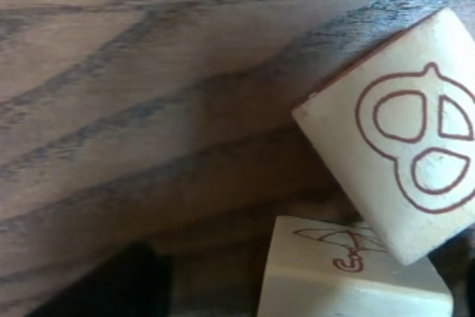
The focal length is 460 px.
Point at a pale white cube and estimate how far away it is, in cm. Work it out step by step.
Location: (353, 309)
Opposite edges: (264, 287), (451, 314)
Size in the image = √((451 - 264)² + (314 - 287)²) = 189 px
Physical size ≈ 2.9 cm
Distance from the camera = focal length × physical size / size in the image = 460 × 2.9 / 189 = 7.1 cm
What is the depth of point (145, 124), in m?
0.101
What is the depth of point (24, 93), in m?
0.101
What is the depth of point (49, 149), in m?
0.102
